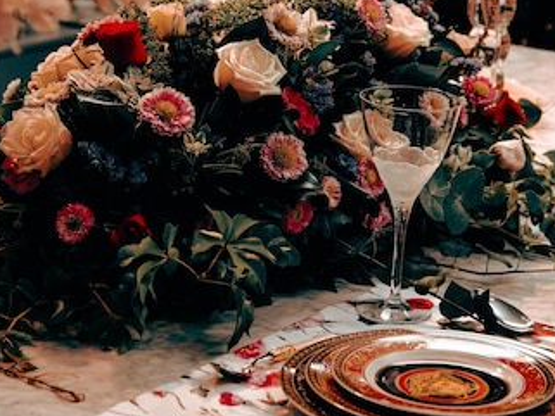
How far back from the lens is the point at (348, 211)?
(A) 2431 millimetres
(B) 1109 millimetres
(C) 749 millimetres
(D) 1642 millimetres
(A) 2431 millimetres
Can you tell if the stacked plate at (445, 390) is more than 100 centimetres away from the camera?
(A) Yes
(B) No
(A) Yes
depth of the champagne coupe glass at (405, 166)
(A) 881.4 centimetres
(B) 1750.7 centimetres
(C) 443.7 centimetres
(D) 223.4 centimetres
(D) 223.4 centimetres
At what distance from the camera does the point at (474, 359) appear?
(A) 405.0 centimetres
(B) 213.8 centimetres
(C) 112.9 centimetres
(B) 213.8 centimetres
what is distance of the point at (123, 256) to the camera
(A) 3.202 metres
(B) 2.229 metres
(B) 2.229 metres
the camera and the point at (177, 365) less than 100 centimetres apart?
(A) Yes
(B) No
(B) No
